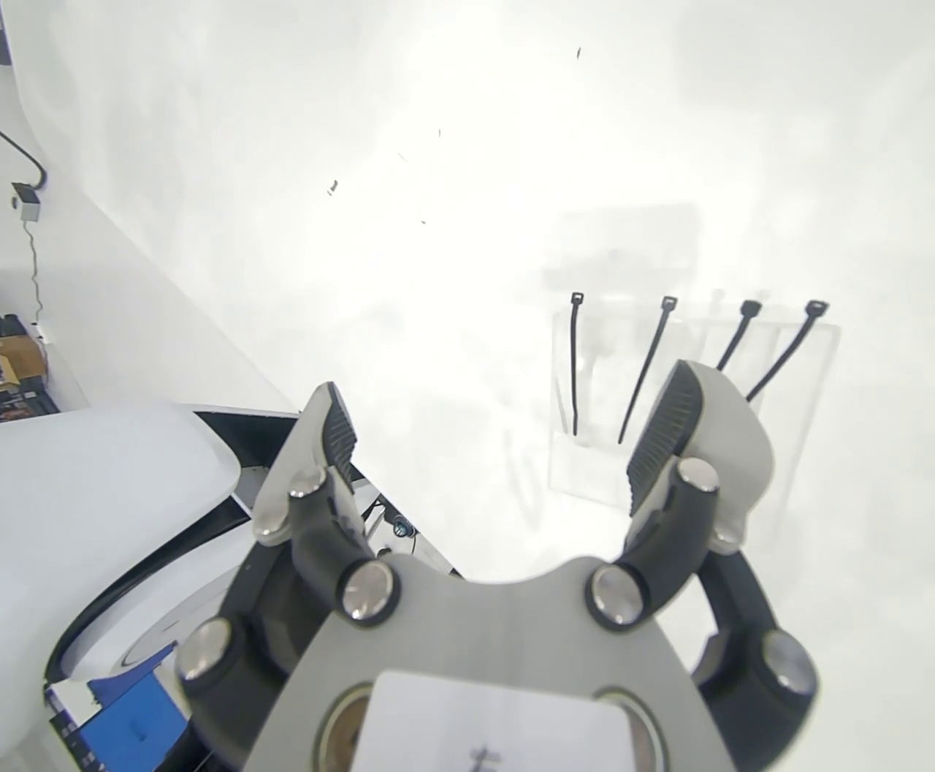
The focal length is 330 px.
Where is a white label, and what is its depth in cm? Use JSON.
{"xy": [424, 722], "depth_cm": 4.2}
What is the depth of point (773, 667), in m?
0.055
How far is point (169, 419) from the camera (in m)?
0.346
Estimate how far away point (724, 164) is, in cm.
13.3
